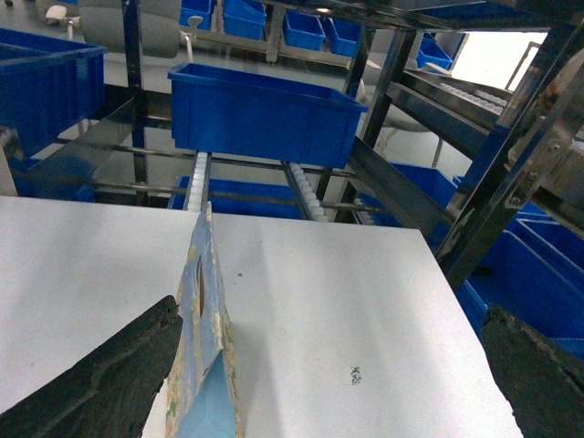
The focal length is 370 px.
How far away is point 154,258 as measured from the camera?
16.73 inches

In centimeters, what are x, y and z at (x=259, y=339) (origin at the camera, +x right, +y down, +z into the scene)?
(-4.2, 11.5, 37.1)

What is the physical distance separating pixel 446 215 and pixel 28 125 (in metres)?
0.763

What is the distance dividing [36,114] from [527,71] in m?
0.824

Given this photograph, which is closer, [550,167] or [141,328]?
[141,328]

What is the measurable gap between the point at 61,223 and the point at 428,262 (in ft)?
1.590

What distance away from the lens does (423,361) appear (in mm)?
393

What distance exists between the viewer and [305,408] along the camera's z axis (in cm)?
32.6

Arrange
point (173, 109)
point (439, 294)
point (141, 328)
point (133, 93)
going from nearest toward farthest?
point (141, 328) → point (439, 294) → point (173, 109) → point (133, 93)

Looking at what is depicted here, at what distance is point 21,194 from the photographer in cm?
47.4

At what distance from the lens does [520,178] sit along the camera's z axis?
57.6 cm

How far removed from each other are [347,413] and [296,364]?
64mm

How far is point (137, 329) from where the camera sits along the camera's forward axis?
0.083m

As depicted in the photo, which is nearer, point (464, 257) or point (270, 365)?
point (270, 365)

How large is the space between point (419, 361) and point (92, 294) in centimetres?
35.1

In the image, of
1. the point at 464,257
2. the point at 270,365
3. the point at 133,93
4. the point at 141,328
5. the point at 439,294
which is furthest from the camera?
the point at 133,93

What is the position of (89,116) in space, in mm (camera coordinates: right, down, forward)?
(-567, -297, 972)

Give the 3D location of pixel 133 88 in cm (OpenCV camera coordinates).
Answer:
(-48.6, -40.1, 105.3)

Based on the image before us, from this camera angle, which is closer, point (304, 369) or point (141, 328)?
point (141, 328)

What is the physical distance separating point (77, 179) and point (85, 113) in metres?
0.347

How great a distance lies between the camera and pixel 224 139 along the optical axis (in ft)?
2.916

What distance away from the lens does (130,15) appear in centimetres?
93.7

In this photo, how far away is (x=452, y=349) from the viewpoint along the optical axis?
414mm
